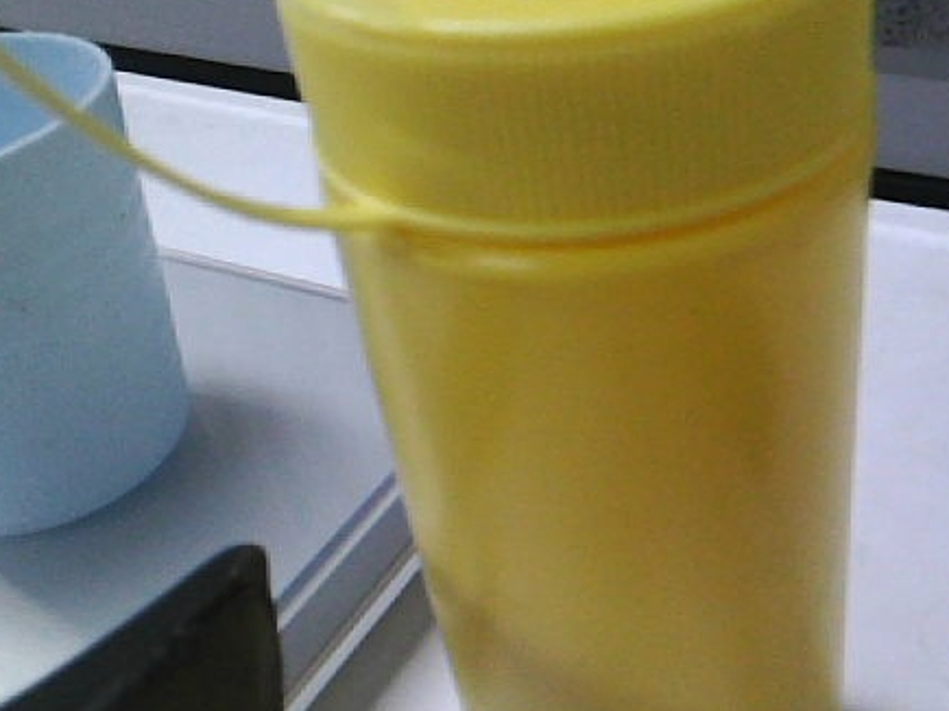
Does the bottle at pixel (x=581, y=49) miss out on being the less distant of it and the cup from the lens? No.
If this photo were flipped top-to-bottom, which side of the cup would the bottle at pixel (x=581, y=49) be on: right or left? Right.
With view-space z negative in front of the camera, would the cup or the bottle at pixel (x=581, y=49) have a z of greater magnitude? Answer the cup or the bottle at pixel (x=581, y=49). The cup.
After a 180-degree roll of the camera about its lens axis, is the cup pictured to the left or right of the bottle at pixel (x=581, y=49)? Right.
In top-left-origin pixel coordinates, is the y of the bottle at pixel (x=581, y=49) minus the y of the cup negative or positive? Negative.
